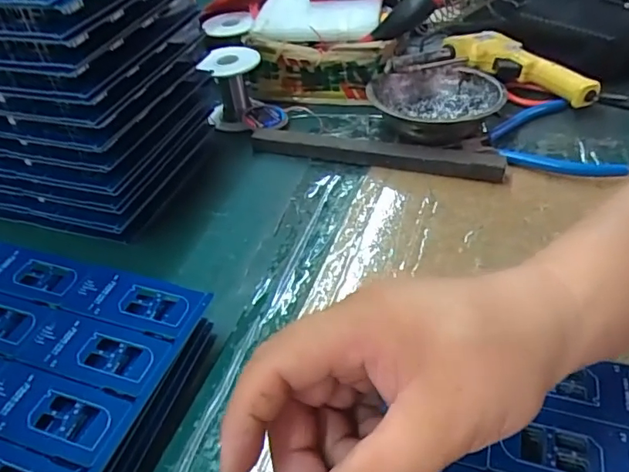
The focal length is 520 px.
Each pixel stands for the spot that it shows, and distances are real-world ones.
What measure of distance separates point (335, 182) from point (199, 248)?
0.13 meters

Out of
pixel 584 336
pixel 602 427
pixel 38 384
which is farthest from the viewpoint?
pixel 38 384

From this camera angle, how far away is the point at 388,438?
18.2 centimetres

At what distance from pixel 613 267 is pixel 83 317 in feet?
0.98

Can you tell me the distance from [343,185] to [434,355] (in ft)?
0.97

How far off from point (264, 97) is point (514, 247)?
1.070 ft

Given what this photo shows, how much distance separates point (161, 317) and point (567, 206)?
0.32 meters

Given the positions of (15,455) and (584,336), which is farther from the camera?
(15,455)

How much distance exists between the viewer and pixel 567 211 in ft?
1.35

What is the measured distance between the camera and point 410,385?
0.18 m

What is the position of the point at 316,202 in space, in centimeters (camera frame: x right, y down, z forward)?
(0.1, -2.8, 44.8)

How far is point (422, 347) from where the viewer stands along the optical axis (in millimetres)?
184

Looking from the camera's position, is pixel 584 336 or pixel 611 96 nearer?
pixel 584 336

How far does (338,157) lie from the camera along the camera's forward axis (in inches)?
19.20

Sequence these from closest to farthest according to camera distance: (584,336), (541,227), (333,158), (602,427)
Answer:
(584,336), (602,427), (541,227), (333,158)

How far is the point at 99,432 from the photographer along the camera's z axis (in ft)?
0.91

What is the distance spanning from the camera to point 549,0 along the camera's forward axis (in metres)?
0.60

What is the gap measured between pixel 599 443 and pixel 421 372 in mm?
142

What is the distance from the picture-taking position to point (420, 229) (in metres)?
0.41

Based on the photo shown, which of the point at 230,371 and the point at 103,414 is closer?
the point at 103,414

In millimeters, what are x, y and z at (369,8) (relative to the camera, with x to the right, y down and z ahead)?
(60, -248, 568)

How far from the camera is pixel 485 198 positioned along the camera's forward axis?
43.7 cm

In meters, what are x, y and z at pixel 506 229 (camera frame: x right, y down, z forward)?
(0.150, -0.005, 0.406)
